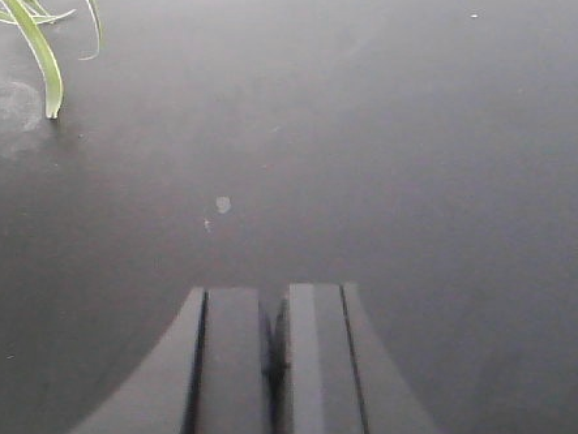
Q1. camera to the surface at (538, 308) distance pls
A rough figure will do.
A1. About 28 cm

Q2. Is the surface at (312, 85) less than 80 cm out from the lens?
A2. Yes

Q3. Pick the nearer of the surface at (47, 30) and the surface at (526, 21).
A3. The surface at (526, 21)

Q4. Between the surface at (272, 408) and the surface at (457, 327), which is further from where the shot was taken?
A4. The surface at (457, 327)

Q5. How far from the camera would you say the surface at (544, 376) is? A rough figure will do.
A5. About 25 cm

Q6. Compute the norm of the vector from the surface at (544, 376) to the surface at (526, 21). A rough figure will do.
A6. About 32 cm

